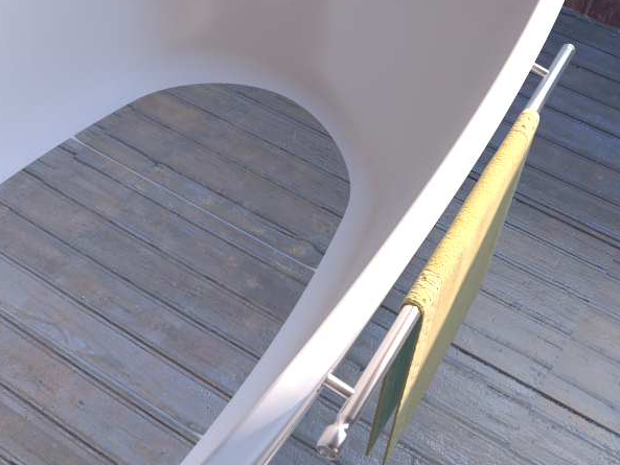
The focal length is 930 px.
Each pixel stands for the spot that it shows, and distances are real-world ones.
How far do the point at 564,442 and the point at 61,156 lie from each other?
3.58 feet

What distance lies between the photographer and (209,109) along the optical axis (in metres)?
1.98

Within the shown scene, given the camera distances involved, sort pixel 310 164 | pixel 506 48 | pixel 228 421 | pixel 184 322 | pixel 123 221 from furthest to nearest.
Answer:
pixel 310 164
pixel 123 221
pixel 184 322
pixel 228 421
pixel 506 48

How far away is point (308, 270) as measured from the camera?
5.63ft

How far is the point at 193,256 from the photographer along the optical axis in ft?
5.63

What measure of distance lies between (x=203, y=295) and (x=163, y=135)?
1.38 ft

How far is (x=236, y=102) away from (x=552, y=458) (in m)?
0.98

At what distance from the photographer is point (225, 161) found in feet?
6.17

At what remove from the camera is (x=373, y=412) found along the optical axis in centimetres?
153

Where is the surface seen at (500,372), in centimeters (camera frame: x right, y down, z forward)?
(33, 24, 161)

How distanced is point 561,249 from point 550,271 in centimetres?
6

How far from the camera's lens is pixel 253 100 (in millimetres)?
2007

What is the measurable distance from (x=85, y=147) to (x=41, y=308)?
15.8 inches

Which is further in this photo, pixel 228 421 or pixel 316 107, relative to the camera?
pixel 316 107

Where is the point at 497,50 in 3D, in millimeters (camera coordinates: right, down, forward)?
(295, -287, 1458)

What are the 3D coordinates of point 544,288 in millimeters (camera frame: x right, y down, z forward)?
(433, 104, 1726)

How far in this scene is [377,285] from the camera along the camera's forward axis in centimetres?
88

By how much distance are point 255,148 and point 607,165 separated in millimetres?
740

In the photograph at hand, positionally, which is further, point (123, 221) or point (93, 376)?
point (123, 221)

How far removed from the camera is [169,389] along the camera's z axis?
153 cm

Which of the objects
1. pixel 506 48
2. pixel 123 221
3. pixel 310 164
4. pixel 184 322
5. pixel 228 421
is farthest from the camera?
pixel 310 164

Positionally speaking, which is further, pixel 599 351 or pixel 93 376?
pixel 599 351

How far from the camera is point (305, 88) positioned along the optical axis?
202 cm
